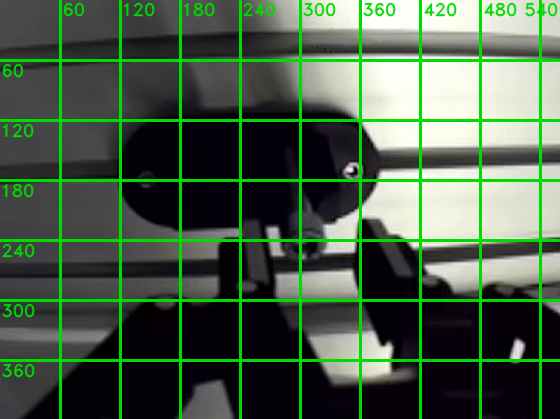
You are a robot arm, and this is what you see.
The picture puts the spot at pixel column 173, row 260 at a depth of 265 mm.
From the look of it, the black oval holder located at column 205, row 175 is 229 mm from the camera.
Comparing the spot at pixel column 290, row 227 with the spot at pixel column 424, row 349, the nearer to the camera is the spot at pixel column 424, row 349.
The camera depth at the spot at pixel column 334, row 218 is 238 mm.
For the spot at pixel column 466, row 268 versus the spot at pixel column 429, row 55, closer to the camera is the spot at pixel column 429, row 55.
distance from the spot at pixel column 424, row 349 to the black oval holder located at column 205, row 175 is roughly 136 mm
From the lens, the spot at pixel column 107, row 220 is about 248 mm away.
